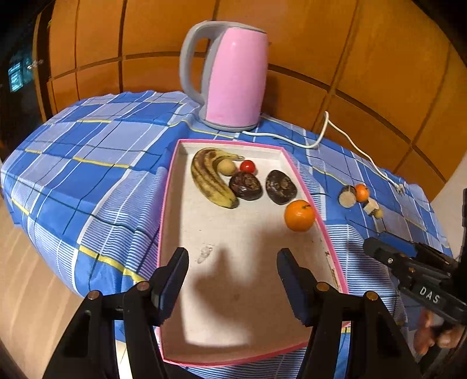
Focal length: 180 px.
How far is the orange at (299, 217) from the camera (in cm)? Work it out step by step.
True size ≈ 3.9 cm
Edges: (299, 199), (299, 231)
Apparent size = 231 − 199 = 32 px
Distance from the camera = focal length × true size / apparent size = 180 × 3.9 / 32 = 21.9 cm
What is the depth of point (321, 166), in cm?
34.9
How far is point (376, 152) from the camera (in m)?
0.45
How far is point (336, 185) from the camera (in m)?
0.32
